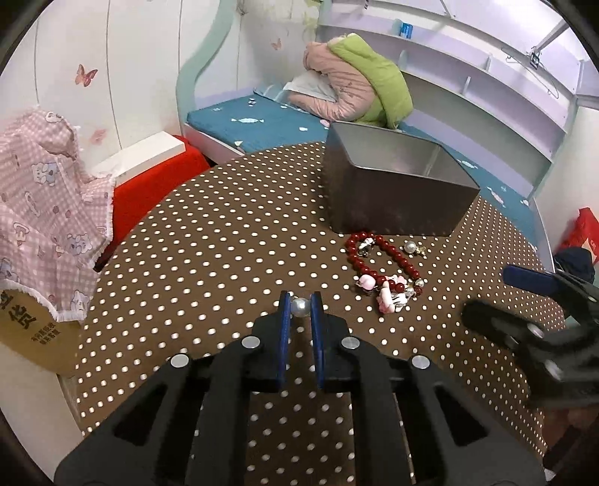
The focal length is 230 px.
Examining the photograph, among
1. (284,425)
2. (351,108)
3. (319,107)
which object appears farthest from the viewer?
(319,107)

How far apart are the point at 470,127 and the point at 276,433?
5.600 feet

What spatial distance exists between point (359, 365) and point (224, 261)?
0.430 ft

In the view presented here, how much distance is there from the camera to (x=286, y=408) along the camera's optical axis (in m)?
0.11

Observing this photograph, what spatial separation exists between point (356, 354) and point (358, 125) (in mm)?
213

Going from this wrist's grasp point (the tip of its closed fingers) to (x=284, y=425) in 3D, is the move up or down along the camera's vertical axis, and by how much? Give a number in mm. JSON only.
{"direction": "down", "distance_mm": 70}

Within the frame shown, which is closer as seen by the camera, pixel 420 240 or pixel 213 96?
pixel 420 240

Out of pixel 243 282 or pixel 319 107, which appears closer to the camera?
pixel 243 282

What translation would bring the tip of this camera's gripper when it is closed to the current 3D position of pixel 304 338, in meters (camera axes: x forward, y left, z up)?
(0.006, -0.003, -0.028)

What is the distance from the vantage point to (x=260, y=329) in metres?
0.09

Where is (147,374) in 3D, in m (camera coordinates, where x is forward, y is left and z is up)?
(0.103, 0.096, -0.085)

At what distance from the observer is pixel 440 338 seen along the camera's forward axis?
5.53 inches

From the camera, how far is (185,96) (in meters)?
0.98

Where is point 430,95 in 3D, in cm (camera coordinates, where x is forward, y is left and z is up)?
(112.4, -87.2, 96.9)

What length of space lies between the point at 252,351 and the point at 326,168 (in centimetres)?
19.3

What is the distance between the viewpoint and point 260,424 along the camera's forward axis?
3.84 inches

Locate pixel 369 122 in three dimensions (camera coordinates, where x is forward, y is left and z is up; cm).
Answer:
(111.8, -38.9, 65.9)

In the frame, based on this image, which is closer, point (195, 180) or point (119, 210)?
point (195, 180)

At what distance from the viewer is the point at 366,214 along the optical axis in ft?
0.60

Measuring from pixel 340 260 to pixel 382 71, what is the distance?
4.175 feet

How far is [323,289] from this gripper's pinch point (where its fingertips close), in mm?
36

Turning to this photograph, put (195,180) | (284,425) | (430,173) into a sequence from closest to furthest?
(284,425) < (195,180) < (430,173)

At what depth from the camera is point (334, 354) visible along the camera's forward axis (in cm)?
7.5

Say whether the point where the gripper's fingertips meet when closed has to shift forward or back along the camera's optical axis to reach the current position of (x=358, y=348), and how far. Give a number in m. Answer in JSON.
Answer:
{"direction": "back", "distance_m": 0.057}

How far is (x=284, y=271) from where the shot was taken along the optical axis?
168mm

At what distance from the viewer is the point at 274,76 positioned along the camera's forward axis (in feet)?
4.37

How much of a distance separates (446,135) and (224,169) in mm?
1586
